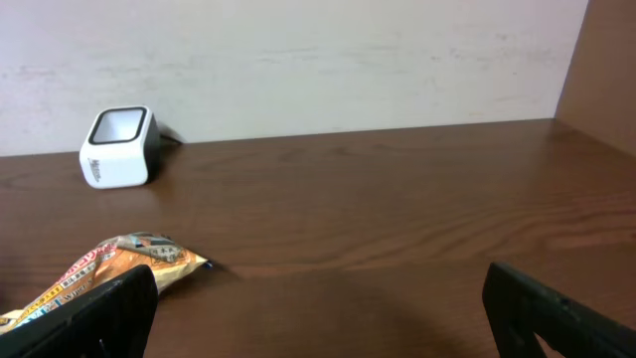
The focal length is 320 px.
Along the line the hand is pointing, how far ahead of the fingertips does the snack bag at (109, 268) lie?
Around 11.9 cm
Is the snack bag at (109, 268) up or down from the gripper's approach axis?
Down
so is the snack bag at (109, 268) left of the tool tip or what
Yes
